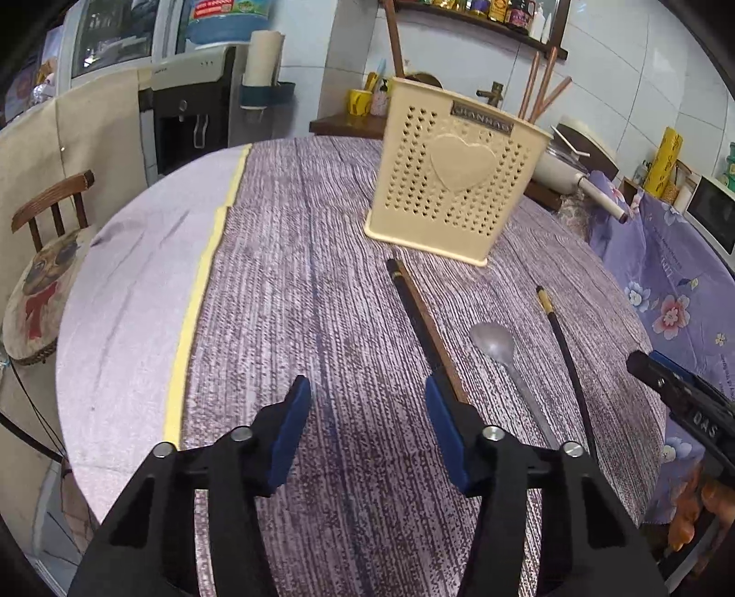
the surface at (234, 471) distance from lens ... 5.6cm
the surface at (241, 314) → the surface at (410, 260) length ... 15.5cm
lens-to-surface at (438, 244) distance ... 26.8cm
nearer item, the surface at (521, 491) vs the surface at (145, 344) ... the surface at (521, 491)
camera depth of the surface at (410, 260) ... 25.7cm
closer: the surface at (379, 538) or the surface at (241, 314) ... the surface at (379, 538)
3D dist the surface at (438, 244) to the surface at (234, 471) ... 25.7cm
